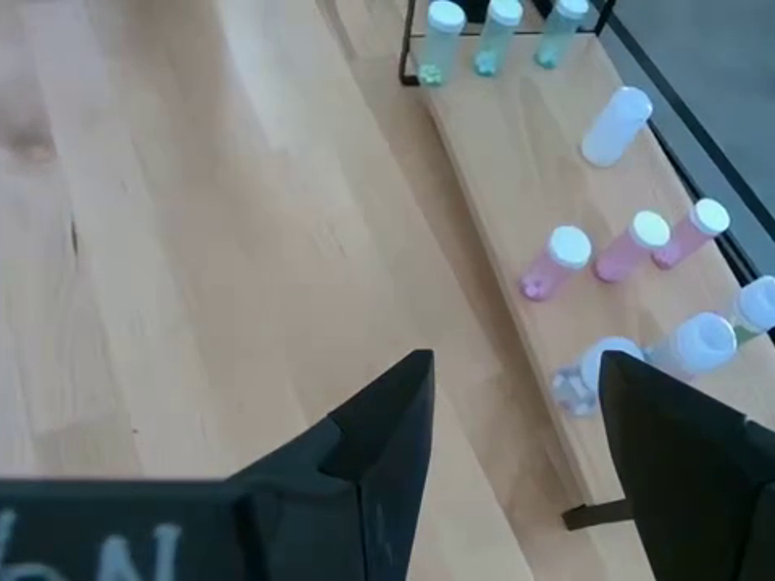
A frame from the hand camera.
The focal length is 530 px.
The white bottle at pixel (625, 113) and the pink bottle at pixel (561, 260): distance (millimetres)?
Straight line: 155 mm.
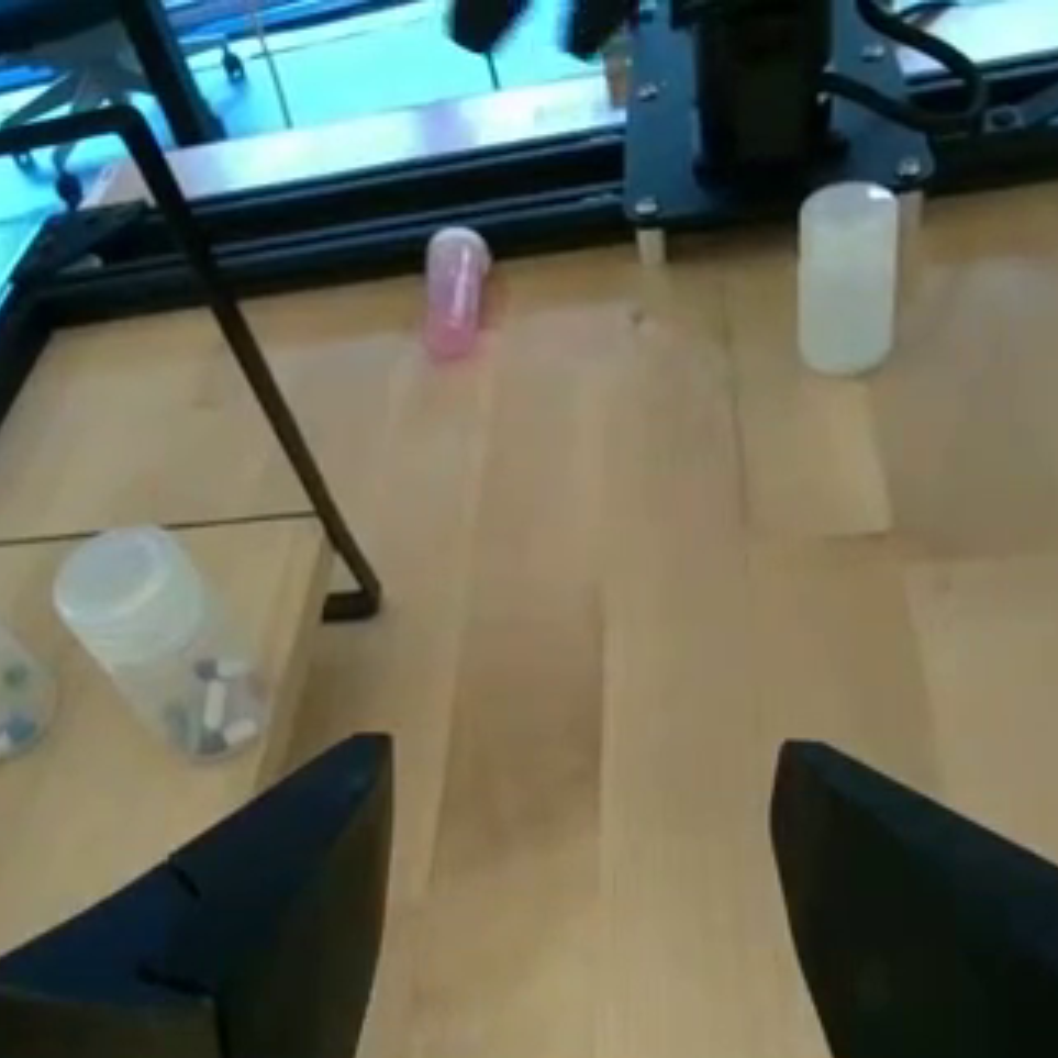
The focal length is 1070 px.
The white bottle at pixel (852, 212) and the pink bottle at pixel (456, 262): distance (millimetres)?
Straight line: 178 mm.
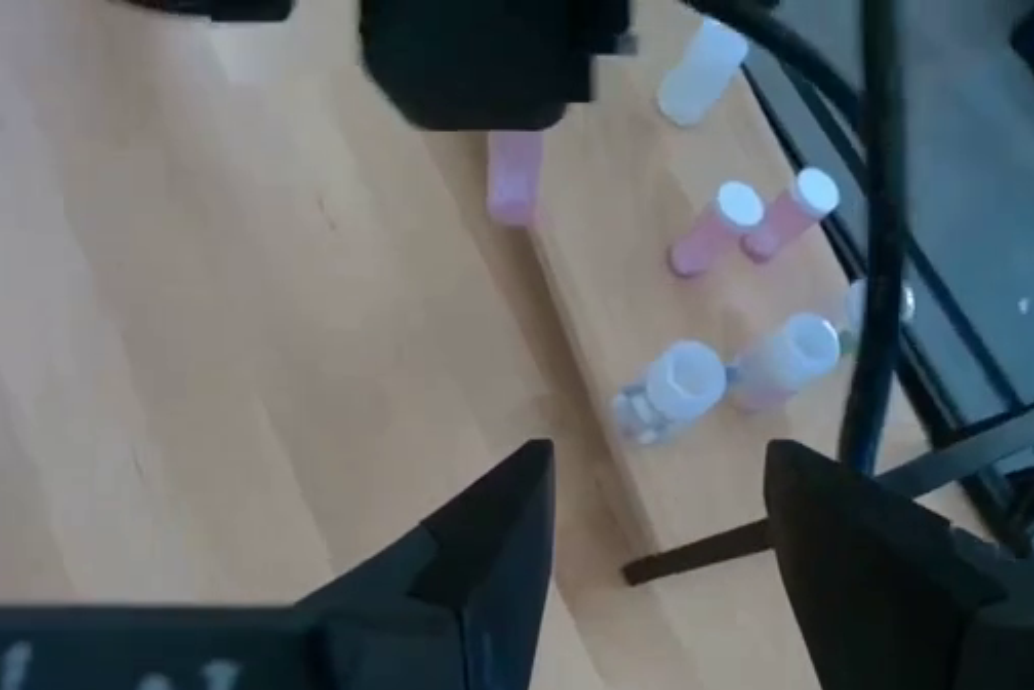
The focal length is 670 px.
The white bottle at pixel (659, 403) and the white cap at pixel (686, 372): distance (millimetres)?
Straight line: 18 mm.
